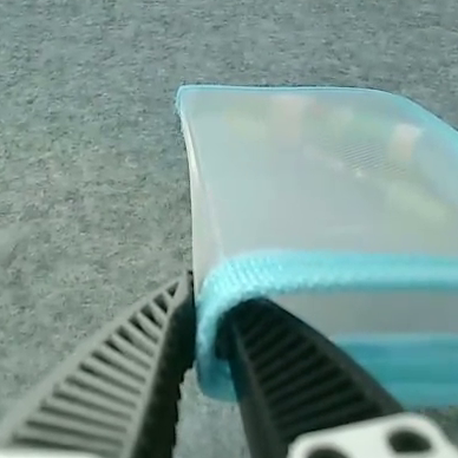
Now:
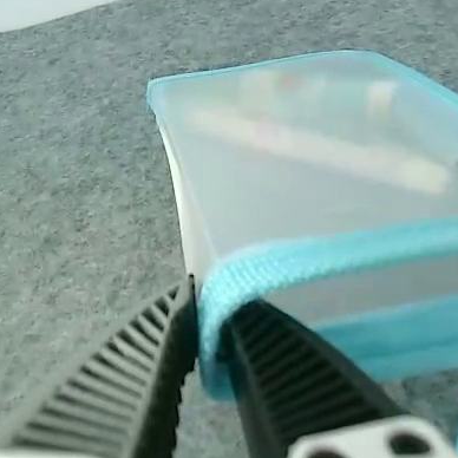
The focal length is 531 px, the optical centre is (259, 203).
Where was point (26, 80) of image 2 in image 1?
[190, 37]
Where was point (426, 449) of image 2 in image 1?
on the gripper
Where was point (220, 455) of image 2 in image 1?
hidden
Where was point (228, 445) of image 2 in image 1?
hidden
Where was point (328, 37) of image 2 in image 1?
out of view
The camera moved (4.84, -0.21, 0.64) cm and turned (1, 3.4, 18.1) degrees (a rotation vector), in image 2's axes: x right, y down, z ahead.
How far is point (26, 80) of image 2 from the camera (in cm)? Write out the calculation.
Match in image 1: (190, 37)
Lens distortion: small
Without the rotation = (190, 37) rotated by (-1, -3.4, -18.1) degrees = (111, 80)
Shift in x = 111 - 26 = 85 px
Pixels from centre = 111 - 259 = -148 px
Depth = (focal length * move right - pixels from centre * move ahead) / shift = (531 * 4.84 - (-148) * 0.64) / 85 = (2570.04 - (-94.72)) / 85 = 2664.76 / 85 = 31.4 cm
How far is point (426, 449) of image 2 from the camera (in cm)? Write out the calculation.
Match in image 1: it moves with the camera, so can't triangulate
Depth by eye ≈ 7.3 cm
